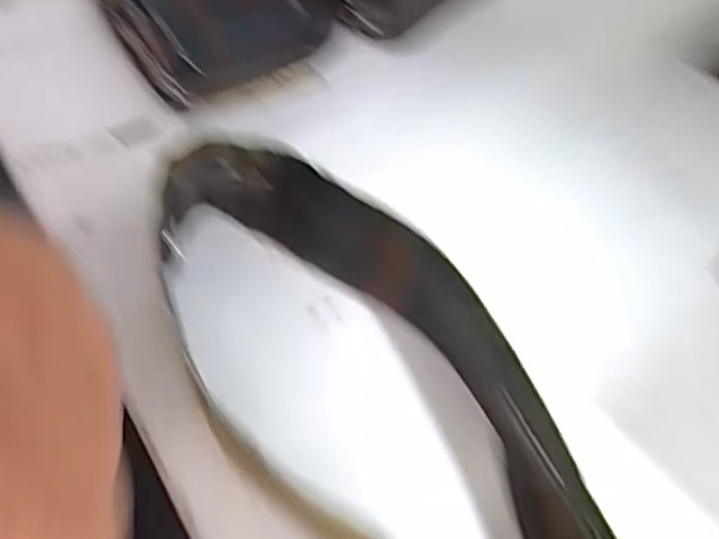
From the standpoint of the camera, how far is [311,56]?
0.435 meters

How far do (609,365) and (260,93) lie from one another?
0.255 metres

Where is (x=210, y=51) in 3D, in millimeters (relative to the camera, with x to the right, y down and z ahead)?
(-98, -147, 405)

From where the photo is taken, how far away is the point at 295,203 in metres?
0.333

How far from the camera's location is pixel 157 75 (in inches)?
15.47

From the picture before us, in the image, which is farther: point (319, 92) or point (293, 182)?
point (319, 92)

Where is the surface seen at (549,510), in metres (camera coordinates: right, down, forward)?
(0.068, 0.088, 0.278)

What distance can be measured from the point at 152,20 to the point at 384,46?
168 millimetres

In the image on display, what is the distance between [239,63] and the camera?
1.342 feet

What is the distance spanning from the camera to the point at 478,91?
18.61 inches

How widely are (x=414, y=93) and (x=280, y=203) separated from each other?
173 millimetres

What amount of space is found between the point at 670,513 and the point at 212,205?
0.253 m

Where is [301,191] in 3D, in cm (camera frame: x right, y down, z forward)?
(-3.0, -4.0, 32.2)

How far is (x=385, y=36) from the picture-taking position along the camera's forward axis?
45.9 cm

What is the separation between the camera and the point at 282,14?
0.423 m

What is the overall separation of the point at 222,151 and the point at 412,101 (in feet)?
0.619

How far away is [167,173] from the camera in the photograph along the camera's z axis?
11.76 inches

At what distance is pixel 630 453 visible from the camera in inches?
12.74

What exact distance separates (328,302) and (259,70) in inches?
7.10
